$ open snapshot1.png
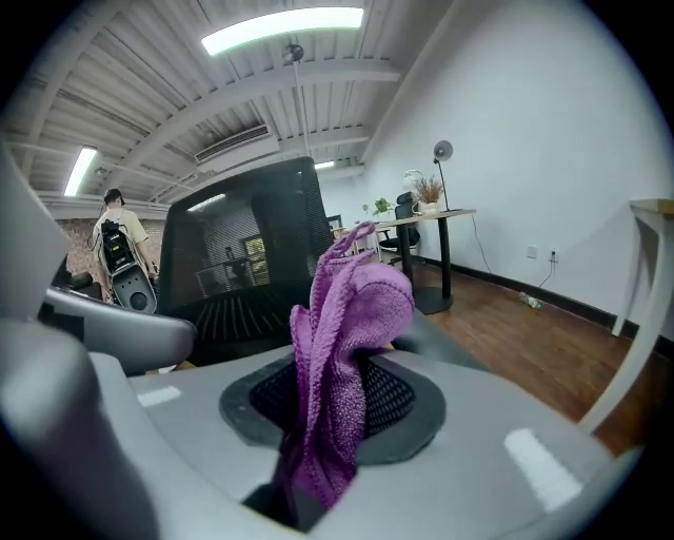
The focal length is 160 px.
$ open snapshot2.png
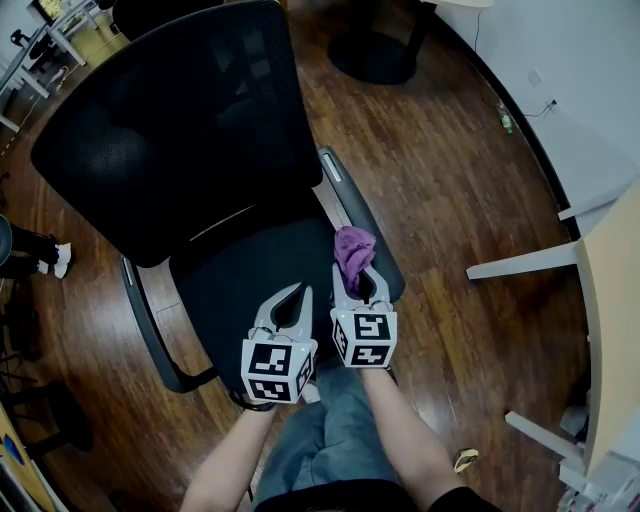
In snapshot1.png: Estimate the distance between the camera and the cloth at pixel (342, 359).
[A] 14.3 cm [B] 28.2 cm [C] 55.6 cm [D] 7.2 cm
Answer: [D]
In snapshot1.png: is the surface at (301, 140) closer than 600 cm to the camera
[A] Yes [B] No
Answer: [A]
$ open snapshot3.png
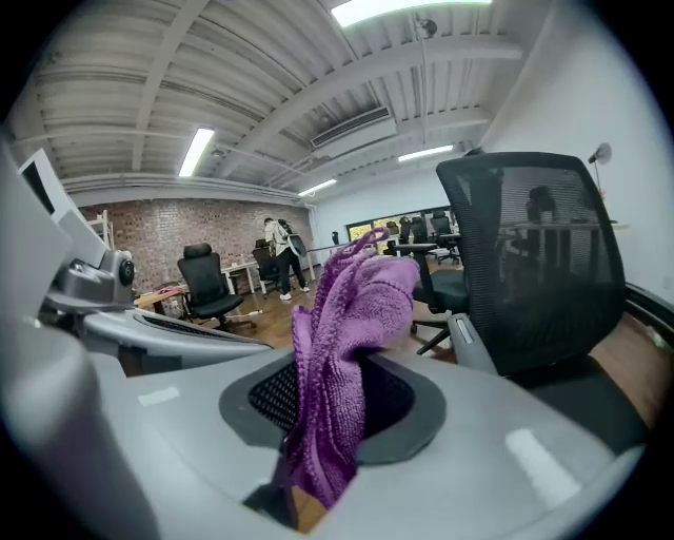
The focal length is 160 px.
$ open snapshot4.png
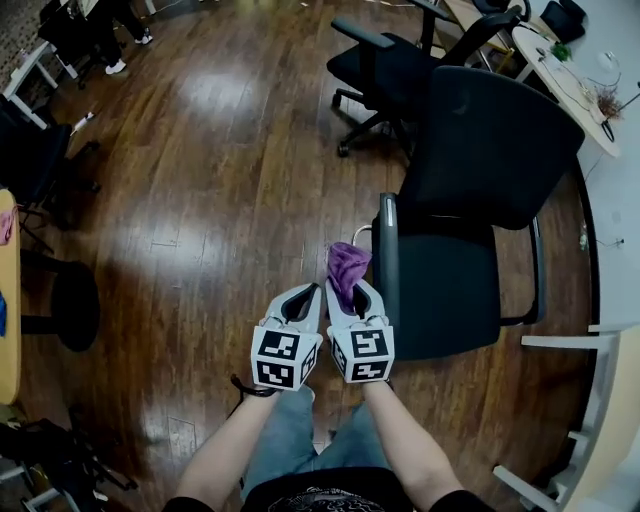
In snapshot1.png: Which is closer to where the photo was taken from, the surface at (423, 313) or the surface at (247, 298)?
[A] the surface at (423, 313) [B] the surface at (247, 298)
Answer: [B]
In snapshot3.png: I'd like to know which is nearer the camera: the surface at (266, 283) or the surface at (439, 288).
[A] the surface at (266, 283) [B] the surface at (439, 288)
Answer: [B]
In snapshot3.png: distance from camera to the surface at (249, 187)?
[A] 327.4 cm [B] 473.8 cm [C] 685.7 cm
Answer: [A]
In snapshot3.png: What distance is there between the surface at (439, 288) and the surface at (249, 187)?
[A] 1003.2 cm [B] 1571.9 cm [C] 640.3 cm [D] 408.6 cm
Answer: [D]
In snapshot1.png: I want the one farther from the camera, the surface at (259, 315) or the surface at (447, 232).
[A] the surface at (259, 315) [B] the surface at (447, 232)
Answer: [B]
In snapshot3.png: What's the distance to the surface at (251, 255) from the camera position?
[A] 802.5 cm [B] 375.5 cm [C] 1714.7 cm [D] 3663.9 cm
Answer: [B]
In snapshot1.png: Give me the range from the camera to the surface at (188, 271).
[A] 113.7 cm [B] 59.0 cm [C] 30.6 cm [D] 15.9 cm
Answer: [C]
